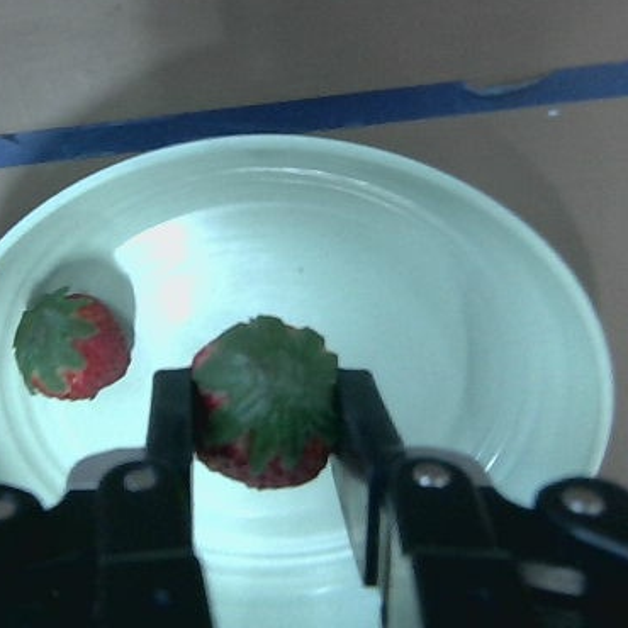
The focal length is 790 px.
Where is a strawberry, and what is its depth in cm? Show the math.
Position in the image: (265, 374)
Edges: (264, 316), (264, 487)
Size in pixels = 487 - 316 = 171 px
True size: about 3.2 cm
Depth = focal length * true size / size in pixels = 790 * 3.2 / 171 = 14.8 cm
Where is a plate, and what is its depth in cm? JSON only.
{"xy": [352, 241], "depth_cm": 22.2}
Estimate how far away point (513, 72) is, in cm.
20.5
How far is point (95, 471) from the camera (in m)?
0.114
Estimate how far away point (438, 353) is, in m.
0.241
